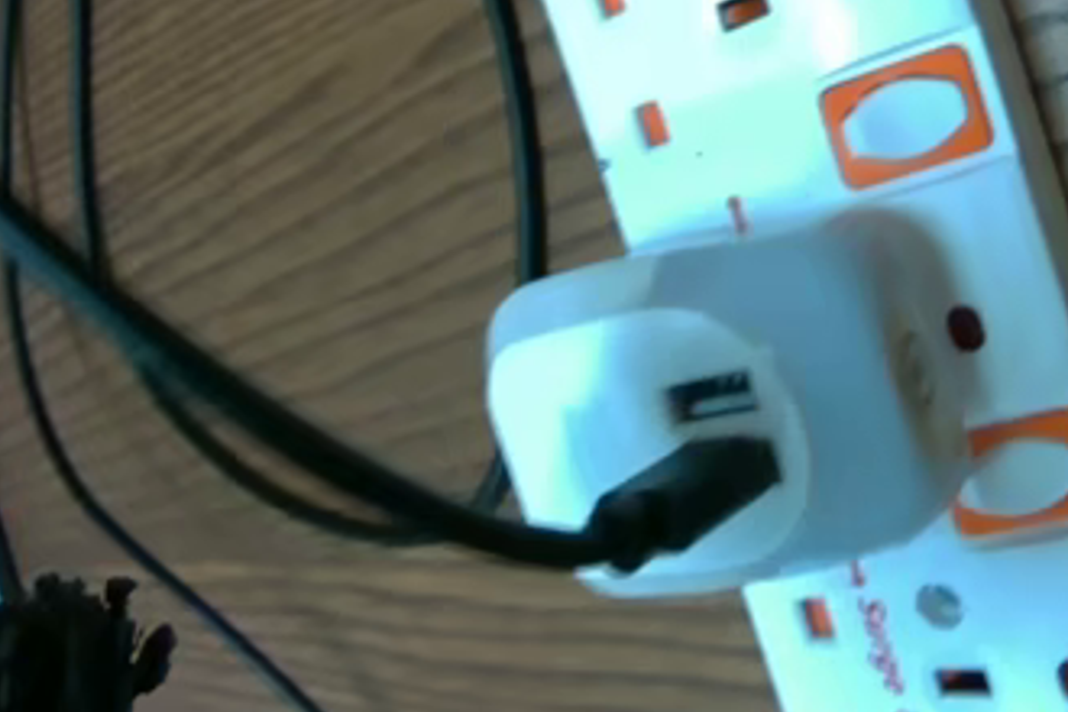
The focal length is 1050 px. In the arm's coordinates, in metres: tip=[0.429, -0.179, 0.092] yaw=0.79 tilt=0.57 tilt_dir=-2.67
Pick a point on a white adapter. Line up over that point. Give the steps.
White adapter: pixel (762, 341)
Going straight down, the gripper lands at: (824, 464)
Error right in the picture: about -0.009 m
Error up in the picture: about 0.013 m
Picture right, in the arm's axes = (cos(yaw), sin(yaw)) = (cos(0.79), sin(0.79)) = (0.704, 0.710)
Picture up, in the arm's axes = (-sin(yaw), cos(yaw)) = (-0.710, 0.704)
Move = error right * picture right + error up * picture up = -0.009 * (0.704, 0.710) + 0.013 * (-0.710, 0.704) = (-0.016, 0.003) m
Target = tip + move = (0.429, -0.179) + (-0.016, 0.003) = (0.413, -0.176) m
Length of the move = sqrt((-0.016)^2 + 0.003^2) = 0.016 m
Lined up before moving (within 0.02 m)? 0.016 < 0.02, so yes
